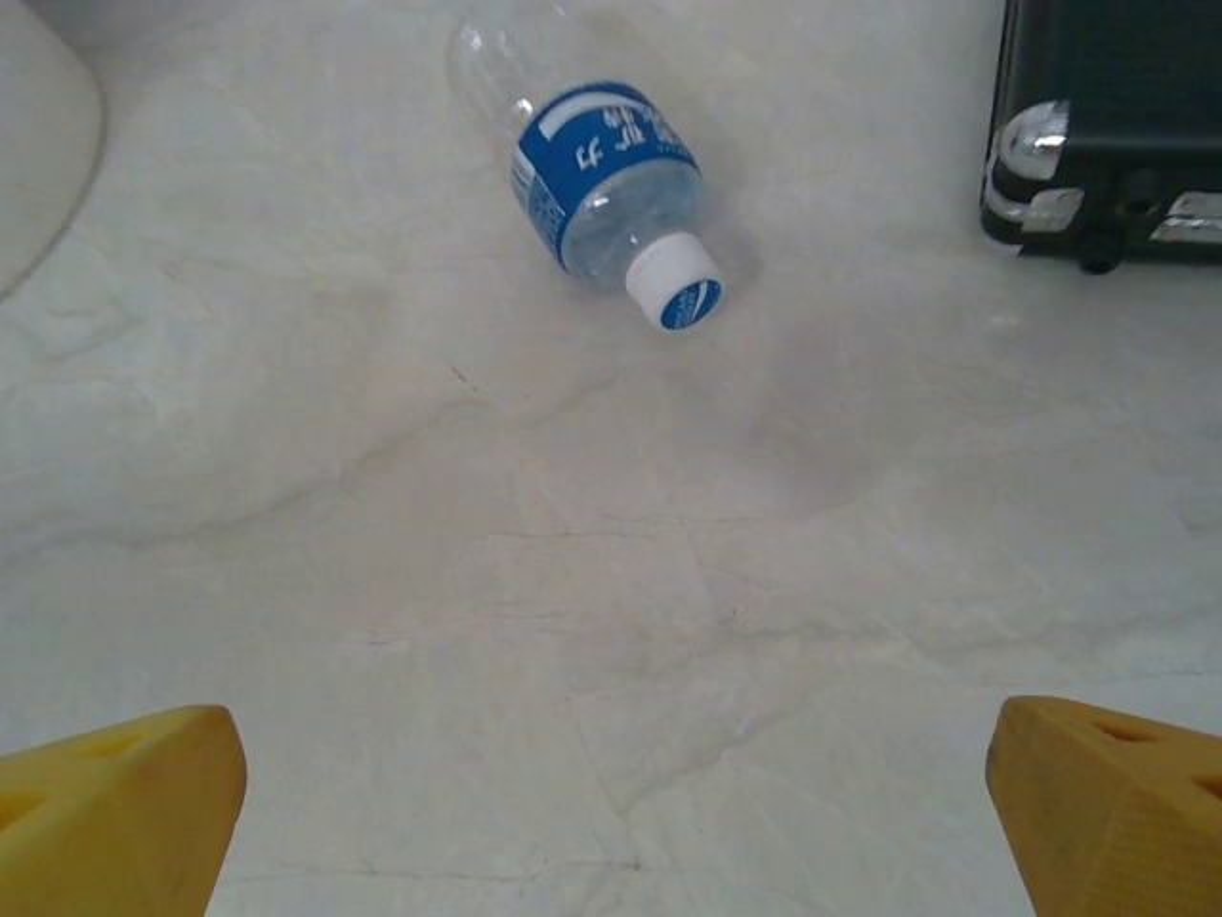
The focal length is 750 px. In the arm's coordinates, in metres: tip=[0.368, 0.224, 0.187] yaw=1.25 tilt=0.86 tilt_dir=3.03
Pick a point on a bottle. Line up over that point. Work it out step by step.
Bottle: at (594, 174)
Going straight down, the gripper lands at: (736, 754)
Offset right in the picture ≈ -0.029 m
Offset up in the picture ≈ 0.188 m
Picture right, in the arm's axes = (cos(yaw), sin(yaw)) = (cos(1.25), sin(1.25)) = (0.315, 0.949)
Picture up, in the arm's axes = (-sin(yaw), cos(yaw)) = (-0.949, 0.315)
Move = offset right · picture right + offset up · picture up = -0.029 · (0.315, 0.949) + 0.188 · (-0.949, 0.315) = (-0.188, 0.032) m
Target = tip + move = (0.368, 0.224) + (-0.188, 0.032) = (0.180, 0.256) m
Length of the move = √((-0.188)² + 0.032²) = 0.191 m
Lined up before moving (within 0.02 m)? 0.191 ≥ 0.02, so no
